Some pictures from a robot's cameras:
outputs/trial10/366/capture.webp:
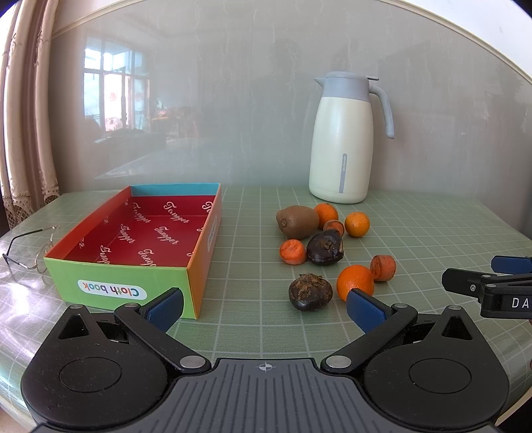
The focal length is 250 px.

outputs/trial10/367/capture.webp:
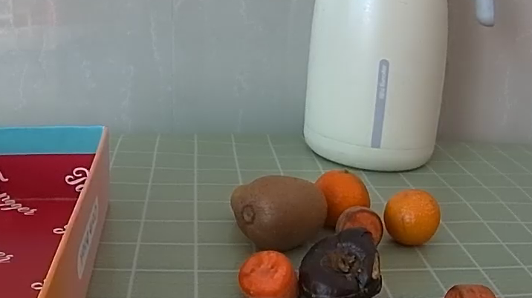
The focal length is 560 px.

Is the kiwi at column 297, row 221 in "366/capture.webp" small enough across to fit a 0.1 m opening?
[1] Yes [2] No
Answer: 1
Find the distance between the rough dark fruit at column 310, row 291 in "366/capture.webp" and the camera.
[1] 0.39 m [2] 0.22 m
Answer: 2
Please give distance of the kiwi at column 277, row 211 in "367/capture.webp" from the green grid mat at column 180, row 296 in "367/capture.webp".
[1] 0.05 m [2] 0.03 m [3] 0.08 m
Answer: 3
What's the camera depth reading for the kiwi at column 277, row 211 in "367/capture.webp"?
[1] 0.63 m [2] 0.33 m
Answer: 2
